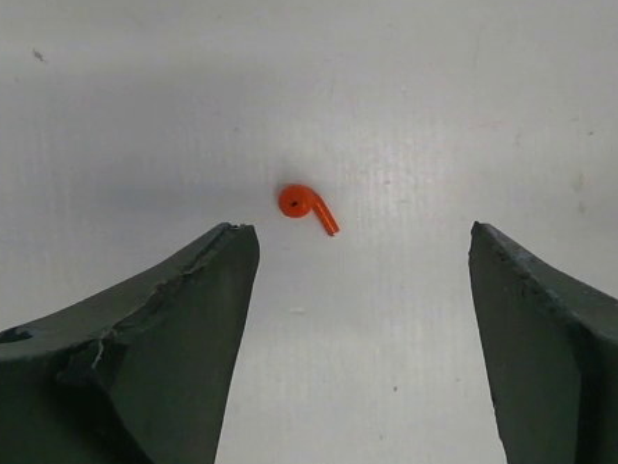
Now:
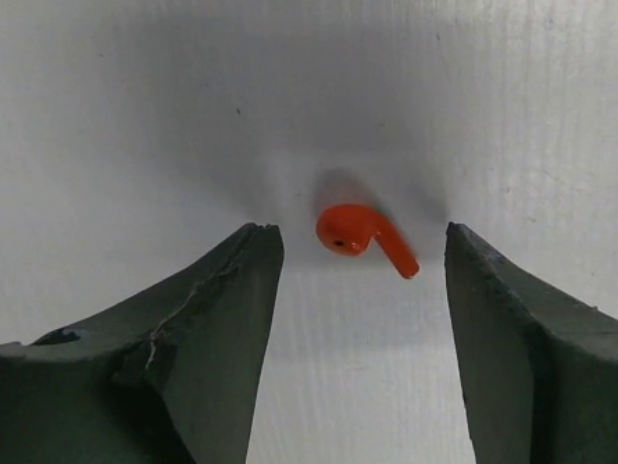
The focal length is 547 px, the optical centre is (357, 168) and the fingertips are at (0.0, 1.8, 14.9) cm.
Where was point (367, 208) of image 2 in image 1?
[309, 187]
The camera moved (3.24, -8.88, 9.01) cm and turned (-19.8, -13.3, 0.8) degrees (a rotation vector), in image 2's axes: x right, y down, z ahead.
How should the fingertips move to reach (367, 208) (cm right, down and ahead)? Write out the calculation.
In image 1: (309, 187)
Lens distortion: small
Without the rotation = (309, 187) rotated by (19.8, 13.3, -0.8) degrees = (438, -9)
Shift in y = -9 - 208 = -217 px
Pixels from centre = -9 - 168 = -177 px
Depth = (focal length * move down - pixels from centre * move ahead) / shift = (547 * (-8.88) - (-177) * 9.01) / (-217) = (-4857.36 - (-1594.77)) / (-217) = -3262.59 / (-217) = 15.0 cm
Right of the camera = (x - centre x) * depth / focal length = (367 - 357) * 15.0 / 547 = 0.3 cm
Down from the camera = (y - centre y) * depth / focal length = (208 - 168) * 15.0 / 547 = 1.1 cm
From the fingertips = (right, down, depth) - fingertips = (0.3, 1.1, 15.0) - (0.0, 1.8, 14.9) = (0.3, -0.7, 0.1) cm
Is that point where the fingertips would close? maybe
